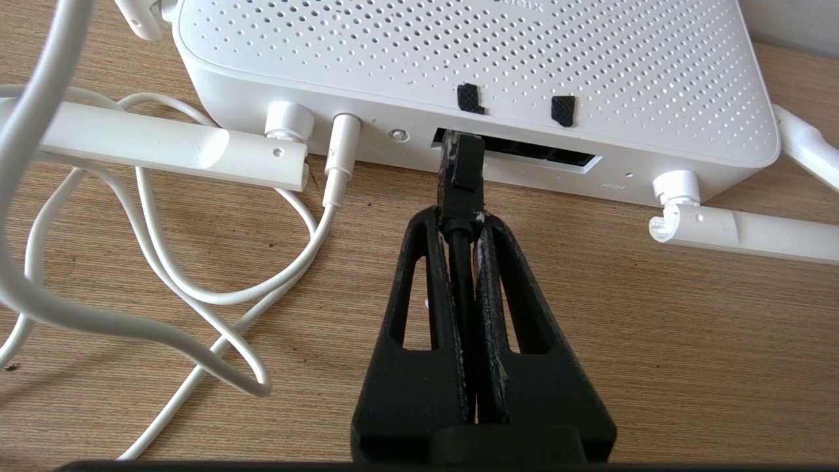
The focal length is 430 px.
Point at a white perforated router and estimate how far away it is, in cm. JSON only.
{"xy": [371, 59], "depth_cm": 11.8}
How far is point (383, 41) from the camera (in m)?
0.121
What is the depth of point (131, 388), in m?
0.110
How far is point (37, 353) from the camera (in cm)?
10.9
